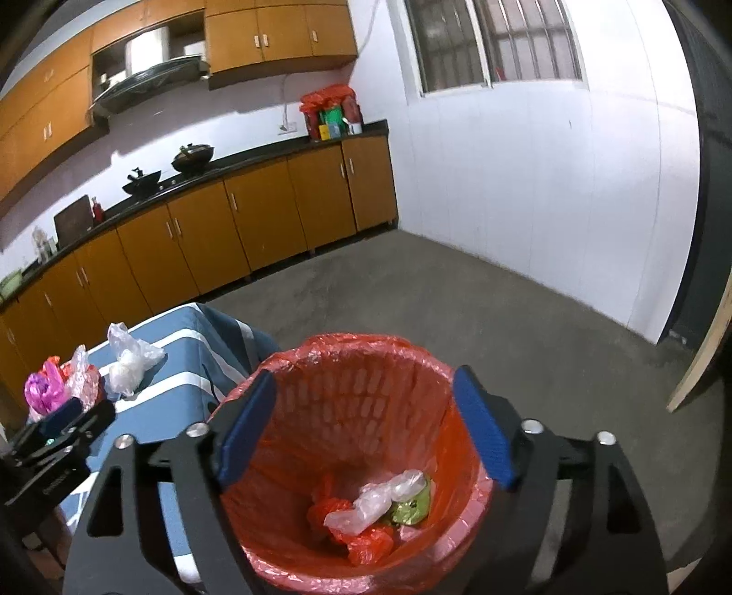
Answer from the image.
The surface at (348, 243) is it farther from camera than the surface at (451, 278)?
yes
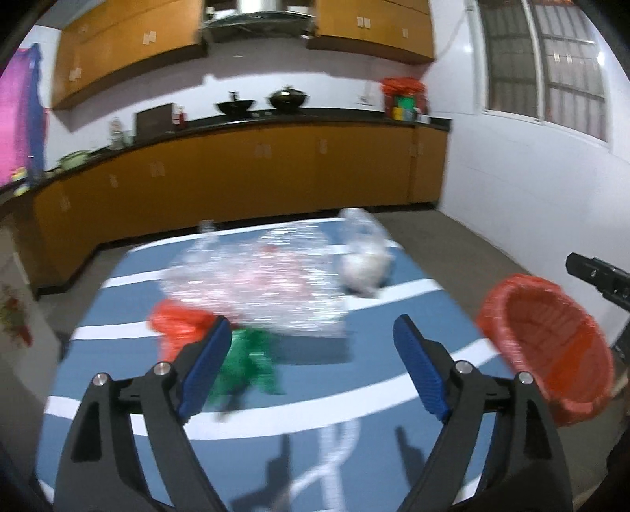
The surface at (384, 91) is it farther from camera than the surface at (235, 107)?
yes
